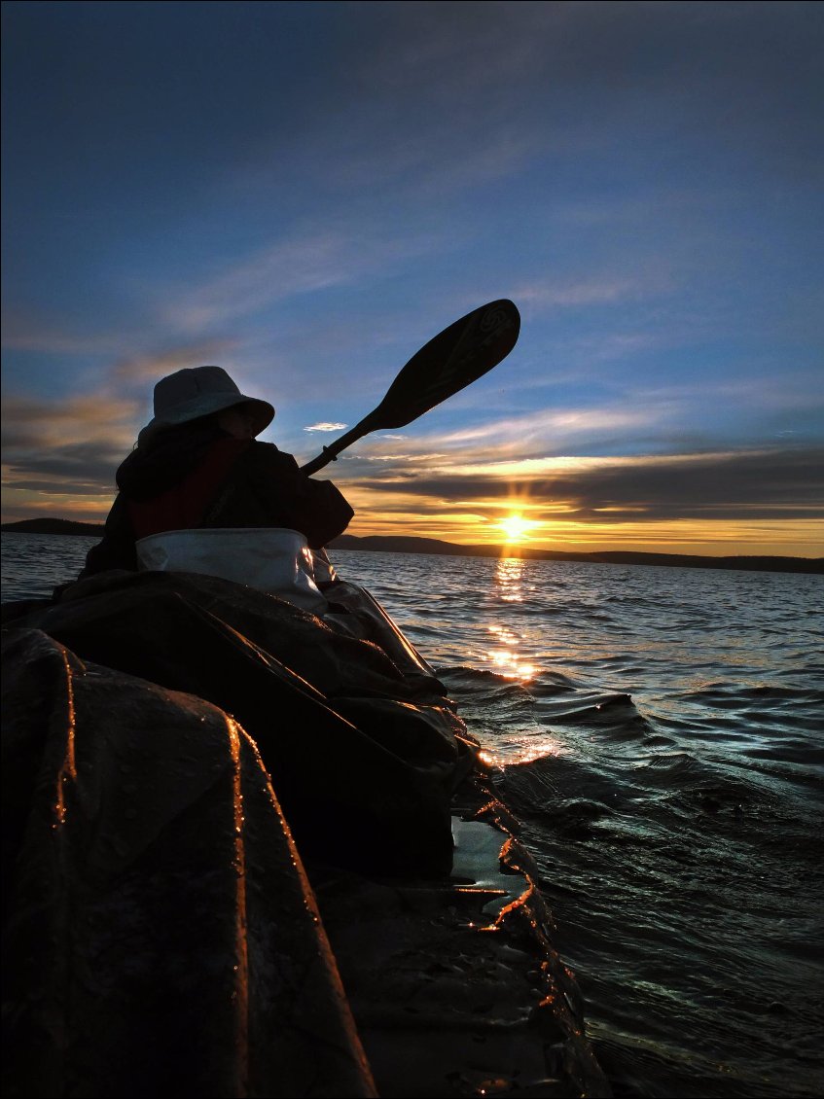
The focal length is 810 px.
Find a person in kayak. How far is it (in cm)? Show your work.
Pixel: (211, 474)
Opposite edges: (117, 478), (330, 482)
Apparent size = sqrt((330 - 117)^2 + (482 - 478)^2) = 213 px
Physical size: about 50.6 cm
Depth = focal length * physical size / apparent size = 810 * 50.6 / 213 = 192.4 cm
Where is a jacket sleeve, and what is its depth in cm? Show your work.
Pixel: (283, 497)
Opposite edges: (230, 477), (348, 522)
Apparent size = sqrt((348 - 230)^2 + (522 - 477)^2) = 126 px
Physical size: about 29.7 cm
Depth = focal length * physical size / apparent size = 810 * 29.7 / 126 = 190.9 cm
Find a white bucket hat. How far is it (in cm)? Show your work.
Pixel: (201, 399)
Opposite edges: (155, 399), (267, 402)
Apparent size = sqrt((267 - 155)^2 + (402 - 399)^2) = 112 px
Physical size: about 29.7 cm
Depth = focal length * physical size / apparent size = 810 * 29.7 / 112 = 214.8 cm
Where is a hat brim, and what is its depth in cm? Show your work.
Pixel: (210, 410)
Opposite edges: (141, 431), (272, 406)
Apparent size = sqrt((272 - 141)^2 + (431 - 406)^2) = 133 px
Physical size: about 32.7 cm
Depth = focal length * physical size / apparent size = 810 * 32.7 / 133 = 199.2 cm
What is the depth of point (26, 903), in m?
0.826
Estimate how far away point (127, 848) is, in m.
0.903
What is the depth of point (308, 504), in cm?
194.3
